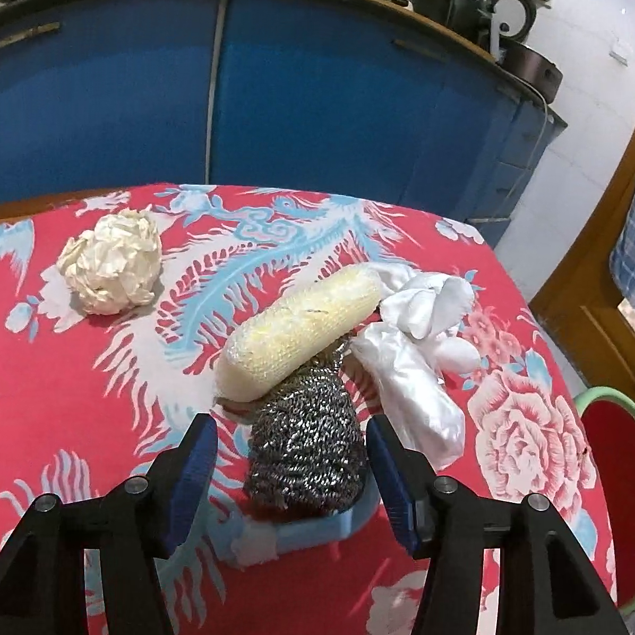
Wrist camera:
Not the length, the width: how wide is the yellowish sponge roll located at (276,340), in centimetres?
Around 2.4 centimetres.
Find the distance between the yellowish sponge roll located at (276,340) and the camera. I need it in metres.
Around 0.111 metres.
